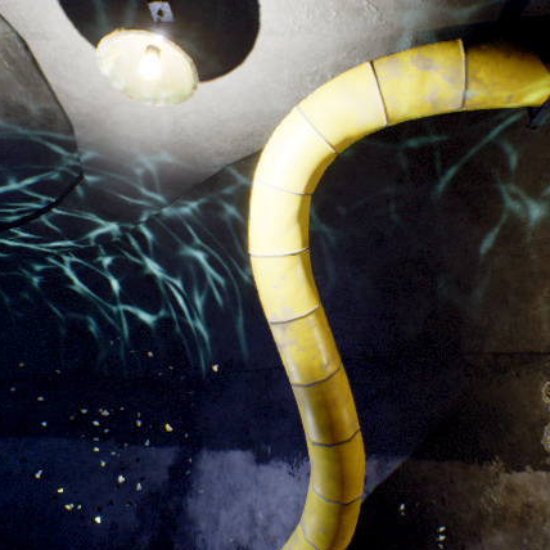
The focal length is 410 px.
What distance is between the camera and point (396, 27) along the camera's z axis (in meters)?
2.27

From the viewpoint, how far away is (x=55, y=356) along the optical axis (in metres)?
7.39

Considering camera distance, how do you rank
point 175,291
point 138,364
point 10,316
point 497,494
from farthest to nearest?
point 10,316, point 138,364, point 175,291, point 497,494

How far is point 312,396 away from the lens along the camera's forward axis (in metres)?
2.99

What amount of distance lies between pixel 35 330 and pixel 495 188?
7.44 m

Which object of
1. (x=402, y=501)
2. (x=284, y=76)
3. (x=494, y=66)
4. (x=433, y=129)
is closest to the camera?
(x=494, y=66)

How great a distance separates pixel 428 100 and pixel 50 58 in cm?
240

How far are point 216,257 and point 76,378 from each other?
154 inches

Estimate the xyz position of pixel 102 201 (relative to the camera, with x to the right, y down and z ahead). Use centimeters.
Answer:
(-182, -79, 439)

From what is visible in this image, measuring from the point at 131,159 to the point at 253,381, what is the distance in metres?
3.06

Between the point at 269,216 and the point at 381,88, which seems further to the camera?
the point at 269,216

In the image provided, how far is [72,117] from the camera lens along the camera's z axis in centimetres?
315

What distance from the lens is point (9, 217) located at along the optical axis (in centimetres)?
501

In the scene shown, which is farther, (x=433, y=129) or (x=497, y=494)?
(x=497, y=494)

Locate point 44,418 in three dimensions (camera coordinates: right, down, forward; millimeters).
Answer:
(-3869, 2384, 7323)

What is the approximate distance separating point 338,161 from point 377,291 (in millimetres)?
1353

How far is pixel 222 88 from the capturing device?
2.78 metres

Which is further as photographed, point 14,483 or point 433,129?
point 14,483

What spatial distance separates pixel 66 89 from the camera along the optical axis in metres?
2.87

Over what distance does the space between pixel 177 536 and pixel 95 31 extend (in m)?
5.89

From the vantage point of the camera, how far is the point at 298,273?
2841mm

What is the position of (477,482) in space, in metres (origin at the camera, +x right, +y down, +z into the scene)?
(1.73, 1.75, 3.55)

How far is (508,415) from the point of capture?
3.64m
